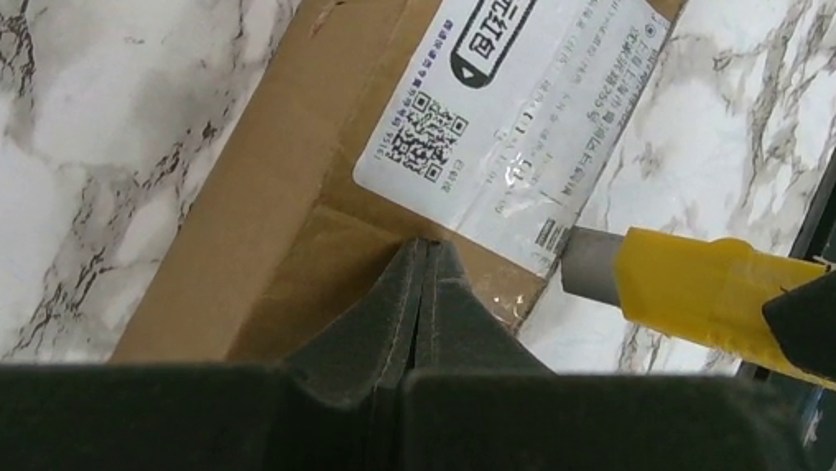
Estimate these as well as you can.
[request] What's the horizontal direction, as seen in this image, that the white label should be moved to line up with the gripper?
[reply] left
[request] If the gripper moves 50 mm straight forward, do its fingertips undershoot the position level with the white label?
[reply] nope
